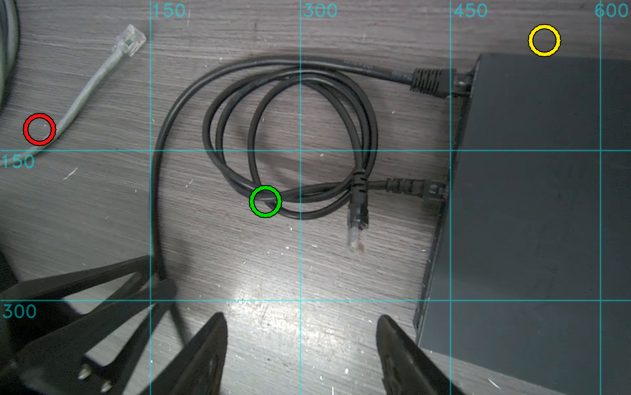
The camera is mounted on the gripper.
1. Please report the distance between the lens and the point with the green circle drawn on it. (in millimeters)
150 mm.
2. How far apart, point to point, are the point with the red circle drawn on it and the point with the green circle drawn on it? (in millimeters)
272 mm.
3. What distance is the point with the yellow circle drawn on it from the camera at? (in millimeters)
131 mm.
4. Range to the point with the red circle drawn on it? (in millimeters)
231 mm.
